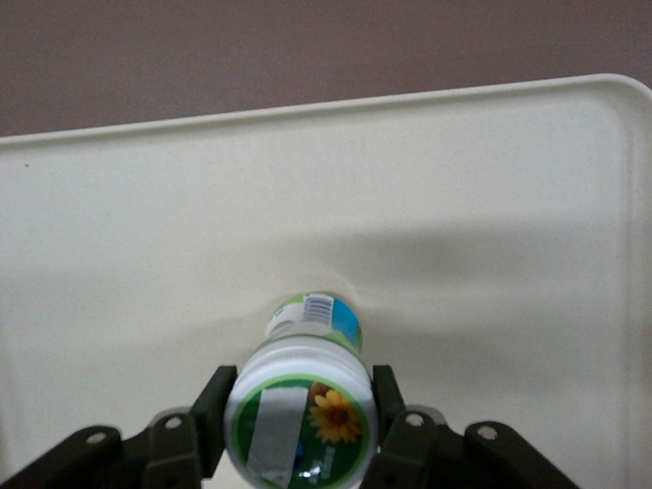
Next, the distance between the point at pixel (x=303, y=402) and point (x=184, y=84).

16.9 cm

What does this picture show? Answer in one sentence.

A black robotic gripper has its fingers on either side of a white container with a green, flower-decorated lid, over a pale tray.

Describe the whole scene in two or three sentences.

Two black gripper fingers hold a small white plastic container with a green label on its lid, showing a yellow flower. Behind it is an off-white tray with a raised rim and a rounded corner. A plain brownish surface is visible beyond the tray.

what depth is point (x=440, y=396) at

22.4 cm

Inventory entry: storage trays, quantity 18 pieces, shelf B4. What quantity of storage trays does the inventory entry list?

The entry lists 18 pieces.

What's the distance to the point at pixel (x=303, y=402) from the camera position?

13.0 cm

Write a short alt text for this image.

Black gripper fingers around a white and green container above an off-white tray.

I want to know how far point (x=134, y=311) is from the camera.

22.1 cm

